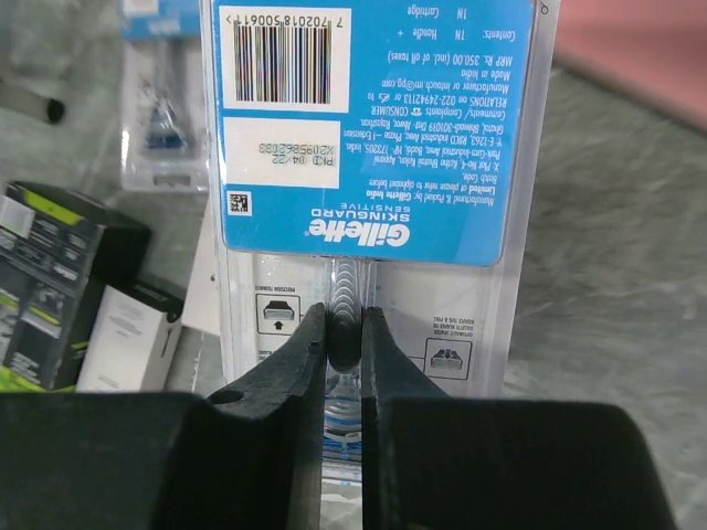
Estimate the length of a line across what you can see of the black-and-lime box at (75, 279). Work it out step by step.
Actual span ≈ 15.5 cm
Endpoints: (75, 192), (75, 382)
Span in the image = 382 − 192 = 190 px
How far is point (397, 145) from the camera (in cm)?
11.6
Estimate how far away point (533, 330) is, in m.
0.299
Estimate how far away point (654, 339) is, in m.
0.282
